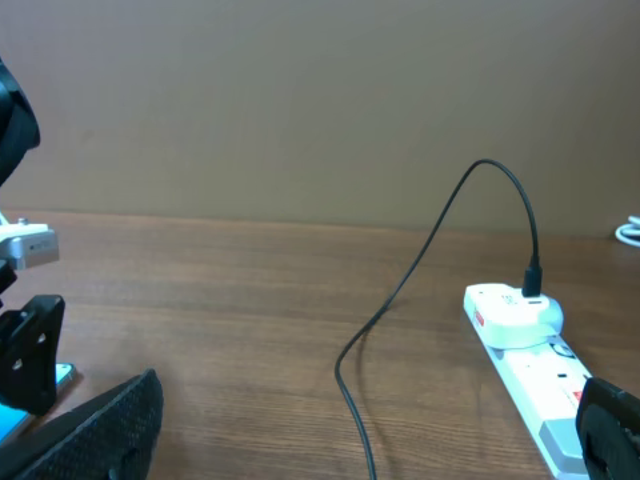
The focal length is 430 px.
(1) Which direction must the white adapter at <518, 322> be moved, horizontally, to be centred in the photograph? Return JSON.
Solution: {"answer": "left"}
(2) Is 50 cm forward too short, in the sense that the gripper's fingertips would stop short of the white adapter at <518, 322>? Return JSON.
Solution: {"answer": false}
